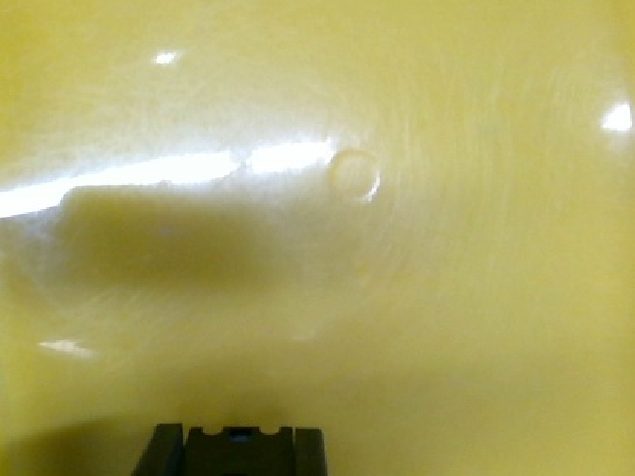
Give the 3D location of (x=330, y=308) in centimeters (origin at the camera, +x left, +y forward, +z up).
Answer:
(-0.4, 18.1, -2.2)

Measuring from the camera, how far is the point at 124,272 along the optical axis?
167mm

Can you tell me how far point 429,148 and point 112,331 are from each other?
0.110 metres

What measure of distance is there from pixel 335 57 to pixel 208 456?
11.8 centimetres

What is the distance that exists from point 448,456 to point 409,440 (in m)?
0.014

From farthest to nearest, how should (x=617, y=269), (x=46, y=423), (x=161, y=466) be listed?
(x=617, y=269)
(x=46, y=423)
(x=161, y=466)

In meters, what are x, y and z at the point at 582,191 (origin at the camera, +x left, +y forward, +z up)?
(-0.086, 0.198, 0.015)

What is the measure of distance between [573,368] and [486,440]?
0.038 m

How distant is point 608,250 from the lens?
0.658 feet

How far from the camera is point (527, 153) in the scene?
19.3 cm

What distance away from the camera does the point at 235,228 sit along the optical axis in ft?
0.570

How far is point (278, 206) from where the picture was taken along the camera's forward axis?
17.6 cm

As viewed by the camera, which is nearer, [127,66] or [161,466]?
[161,466]

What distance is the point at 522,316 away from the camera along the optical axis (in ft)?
0.639

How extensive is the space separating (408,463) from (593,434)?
6.5cm

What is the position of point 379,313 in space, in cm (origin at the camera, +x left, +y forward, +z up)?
(-1.9, 18.4, -2.3)

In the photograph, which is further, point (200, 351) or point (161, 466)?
point (200, 351)

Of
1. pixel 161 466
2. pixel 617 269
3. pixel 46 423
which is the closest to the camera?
pixel 161 466

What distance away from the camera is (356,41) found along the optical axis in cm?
18.0

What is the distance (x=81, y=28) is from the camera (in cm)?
16.2

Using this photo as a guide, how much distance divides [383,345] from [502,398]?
0.147ft

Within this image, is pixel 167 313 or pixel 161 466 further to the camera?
pixel 167 313

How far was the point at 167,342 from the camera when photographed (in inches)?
6.72
